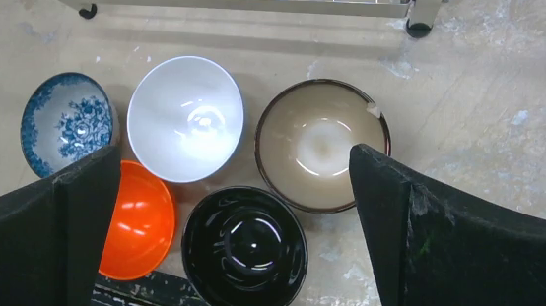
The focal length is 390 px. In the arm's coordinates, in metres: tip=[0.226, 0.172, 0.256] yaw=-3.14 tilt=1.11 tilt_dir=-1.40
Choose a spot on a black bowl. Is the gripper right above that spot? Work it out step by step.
Black bowl: pixel (244, 245)
Going straight down, the gripper lands at: (312, 172)
Offset right in the image ≈ -0.066 m
Offset up in the image ≈ -0.069 m
Image right, in the arm's axes = (cos(yaw), sin(yaw)) = (cos(-3.14), sin(-3.14)) = (-1.000, -0.002)
Image up, in the arm's axes = (-sin(yaw), cos(yaw)) = (0.002, -1.000)
Move = offset right × image right + offset up × image up = -0.066 × (-1.000, -0.002) + (-0.069) × (0.002, -1.000) = (0.066, 0.069) m
Goal = tip + move = (0.226, 0.172) + (0.066, 0.069) = (0.292, 0.241) m
Length of the move = √(0.066² + 0.069²) = 0.095 m
Lined up (within 0.02 m)? 0.095 ≥ 0.02, so no
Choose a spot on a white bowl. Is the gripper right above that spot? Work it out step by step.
White bowl: pixel (185, 112)
Going straight down, the gripper lands at: (312, 172)
Offset right in the image ≈ -0.136 m
Offset up in the image ≈ 0.067 m
Image right, in the arm's axes = (cos(yaw), sin(yaw)) = (cos(-3.14), sin(-3.14)) = (-1.000, -0.002)
Image up, in the arm's axes = (-sin(yaw), cos(yaw)) = (0.002, -1.000)
Move = offset right × image right + offset up × image up = -0.136 × (-1.000, -0.002) + 0.067 × (0.002, -1.000) = (0.136, -0.067) m
Goal = tip + move = (0.226, 0.172) + (0.136, -0.067) = (0.362, 0.105) m
Length of the move = √(0.136² + (-0.067)²) = 0.152 m
Lined up (within 0.02 m)? 0.152 ≥ 0.02, so no
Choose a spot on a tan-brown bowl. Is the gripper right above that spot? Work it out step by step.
Tan-brown bowl: pixel (310, 126)
Going straight down, the gripper lands at: (312, 172)
Offset right in the image ≈ 0.001 m
Offset up in the image ≈ 0.044 m
Image right, in the arm's axes = (cos(yaw), sin(yaw)) = (cos(-3.14), sin(-3.14)) = (-1.000, -0.002)
Image up, in the arm's axes = (-sin(yaw), cos(yaw)) = (0.002, -1.000)
Move = offset right × image right + offset up × image up = 0.001 × (-1.000, -0.002) + 0.044 × (0.002, -1.000) = (-0.001, -0.044) m
Goal = tip + move = (0.226, 0.172) + (-0.001, -0.044) = (0.225, 0.128) m
Length of the move = √((-0.001)² + (-0.044)²) = 0.044 m
Lined up (within 0.02 m)? 0.044 ≥ 0.02, so no
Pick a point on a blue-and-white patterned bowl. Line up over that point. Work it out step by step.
Blue-and-white patterned bowl: pixel (69, 121)
Going straight down, the gripper lands at: (312, 172)
Offset right in the image ≈ -0.280 m
Offset up in the image ≈ 0.062 m
Image right, in the arm's axes = (cos(yaw), sin(yaw)) = (cos(-3.14), sin(-3.14)) = (-1.000, -0.002)
Image up, in the arm's axes = (-sin(yaw), cos(yaw)) = (0.002, -1.000)
Move = offset right × image right + offset up × image up = -0.280 × (-1.000, -0.002) + 0.062 × (0.002, -1.000) = (0.280, -0.061) m
Goal = tip + move = (0.226, 0.172) + (0.280, -0.061) = (0.506, 0.111) m
Length of the move = √(0.280² + (-0.061)²) = 0.287 m
Lined up to begin with (within 0.02 m)? 0.287 ≥ 0.02, so no
